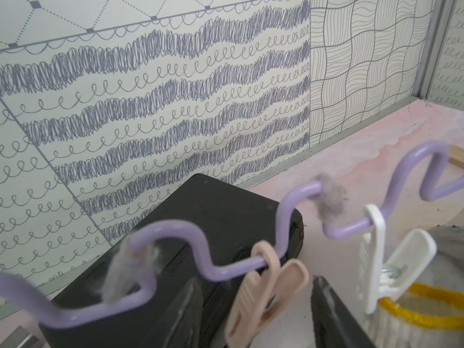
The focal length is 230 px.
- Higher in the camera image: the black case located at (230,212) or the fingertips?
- the black case located at (230,212)
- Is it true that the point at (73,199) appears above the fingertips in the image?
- yes
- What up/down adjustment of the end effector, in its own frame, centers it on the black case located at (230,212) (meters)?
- down by 0.092 m
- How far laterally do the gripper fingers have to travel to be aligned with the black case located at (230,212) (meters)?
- left by 0.032 m
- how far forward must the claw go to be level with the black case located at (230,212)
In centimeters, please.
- 16.5 cm
